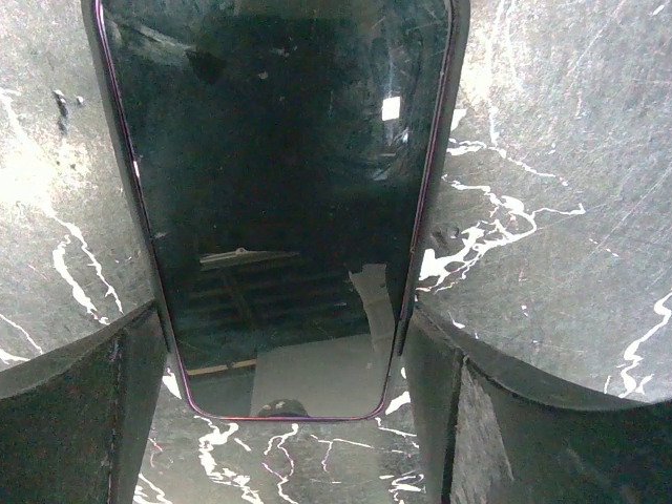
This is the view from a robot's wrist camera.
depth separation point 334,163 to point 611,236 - 1 in
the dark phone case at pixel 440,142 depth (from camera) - 4 in
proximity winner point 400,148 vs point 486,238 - Point 400,148
